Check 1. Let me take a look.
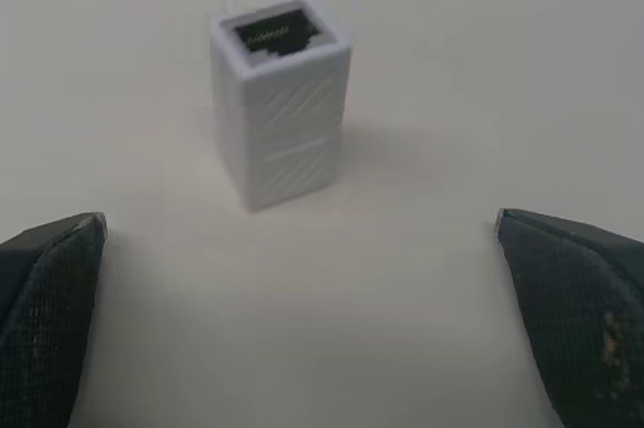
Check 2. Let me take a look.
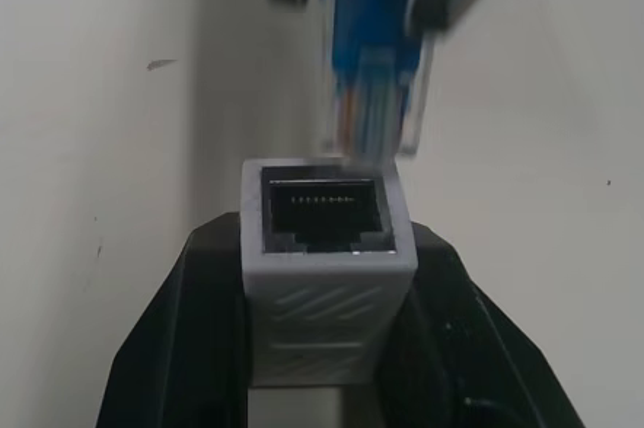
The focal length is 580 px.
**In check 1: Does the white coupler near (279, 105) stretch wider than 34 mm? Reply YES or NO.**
NO.

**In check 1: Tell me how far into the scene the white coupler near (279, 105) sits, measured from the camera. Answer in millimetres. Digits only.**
96

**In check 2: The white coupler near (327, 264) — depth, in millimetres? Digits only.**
67

